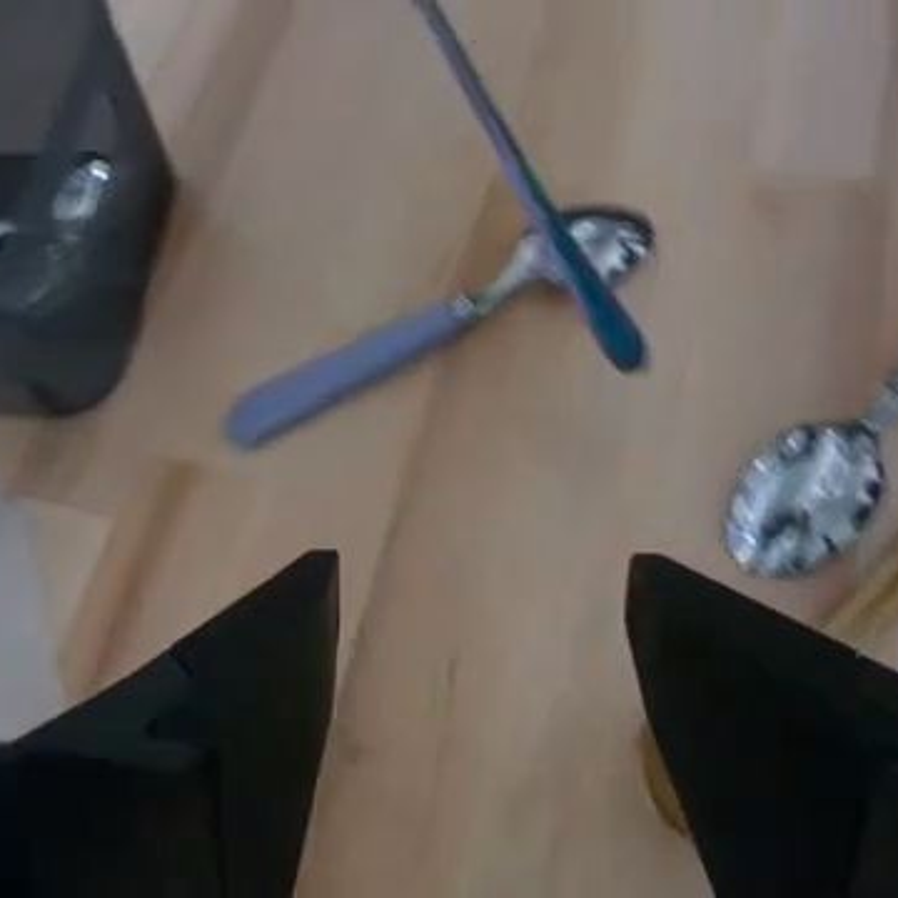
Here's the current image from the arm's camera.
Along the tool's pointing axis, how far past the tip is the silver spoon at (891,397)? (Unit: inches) 5.8 in
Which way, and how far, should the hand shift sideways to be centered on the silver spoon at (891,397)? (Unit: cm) right: 13.7 cm
